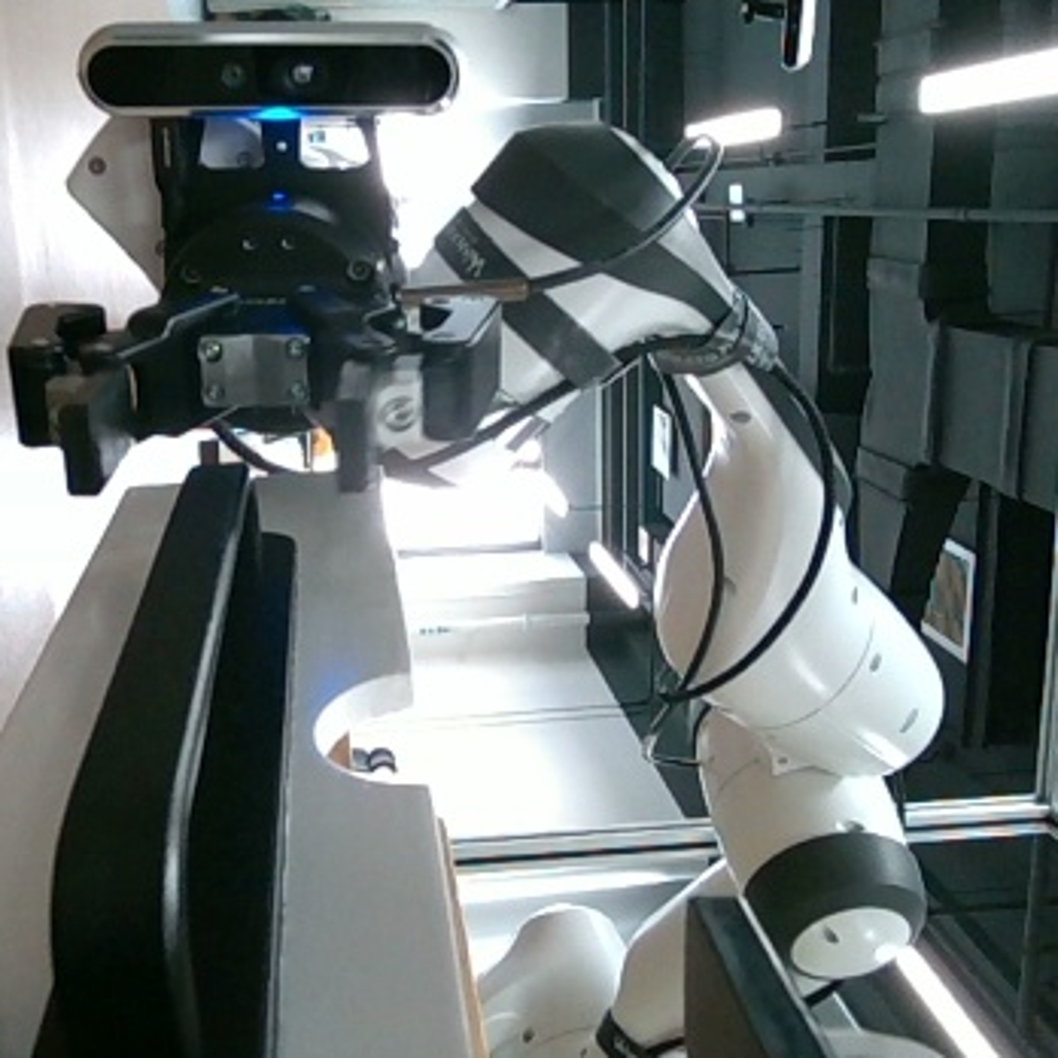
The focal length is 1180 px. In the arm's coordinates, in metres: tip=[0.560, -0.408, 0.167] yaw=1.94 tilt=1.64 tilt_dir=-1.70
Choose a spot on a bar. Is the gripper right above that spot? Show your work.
Bar: pixel (180, 892)
Spot straight below the gripper: (266, 930)
Error right in the image ≈ 0.012 m (measured parallel to the ground, though from here the point appears left of the landing spot)
Error up in the image ≈ -0.025 m (measured parallel to the ground, though from here the point appears above the landing spot)
Image right, in the arm's axes = (cos(yaw), sin(yaw)) = (cos(1.94), sin(1.94)) = (-0.361, 0.933)
Image up, in the arm's axes = (-sin(yaw), cos(yaw)) = (-0.933, -0.361)
Move = error right · image right + error up · image up = 0.012 · (-0.361, 0.933) + (-0.025) · (-0.933, -0.361) = (0.019, 0.020) m
Target = tip + move = (0.560, -0.408) + (0.019, 0.020) = (0.579, -0.388) m
Distance to move = √(0.019² + 0.020²) = 0.028 m
Lined up (within 0.02 m)? 0.028 ≥ 0.02, so no
